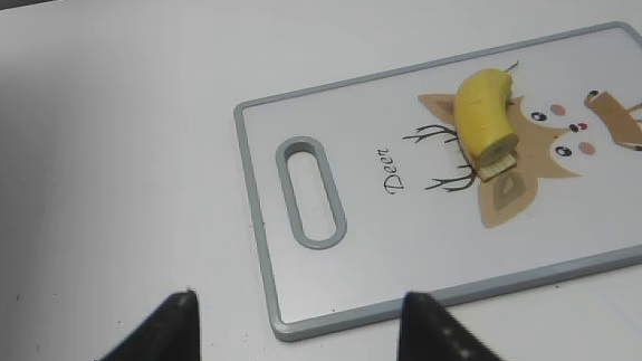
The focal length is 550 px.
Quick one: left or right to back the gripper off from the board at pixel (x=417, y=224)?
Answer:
left
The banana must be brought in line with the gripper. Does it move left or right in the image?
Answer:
left
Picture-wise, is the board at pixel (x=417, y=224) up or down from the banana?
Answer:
down
